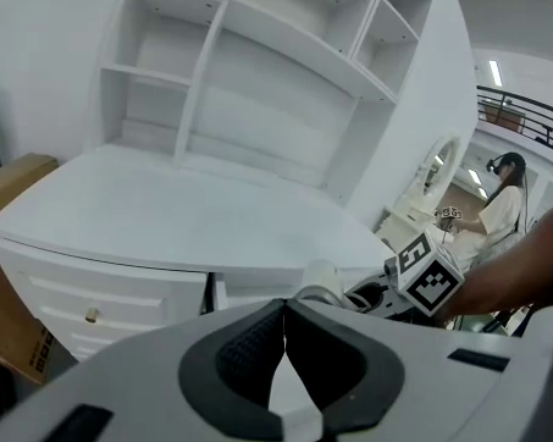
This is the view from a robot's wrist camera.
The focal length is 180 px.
Operator: What's the as-the-crow-flies distance from pixel 419,143 to pixel 237,178 (m)?
Robot: 1.323
Operator: More than 0.34 m between the camera and pixel 335,221?
Robot: Yes.
Operator: Is pixel 237,178 or pixel 387,291 the nearer one?
Robot: pixel 387,291
Operator: Say the depth of pixel 419,143. Use m.
Robot: 1.065
Operator: Can you see whether pixel 360,210 or pixel 365,133 is farther from the camera?
Robot: pixel 360,210
Operator: From this vantage point, how far off is pixel 304,241 (m)?
Robot: 0.438
Operator: Now find how far pixel 360,210 is from pixel 387,291. Use m.
Robot: 1.098
